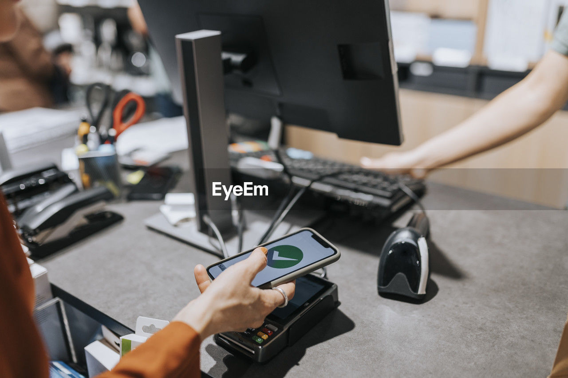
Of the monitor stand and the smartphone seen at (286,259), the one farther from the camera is the monitor stand.
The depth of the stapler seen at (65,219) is 86.2 cm.
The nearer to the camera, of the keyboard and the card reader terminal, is the card reader terminal.
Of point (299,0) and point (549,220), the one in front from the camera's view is point (299,0).
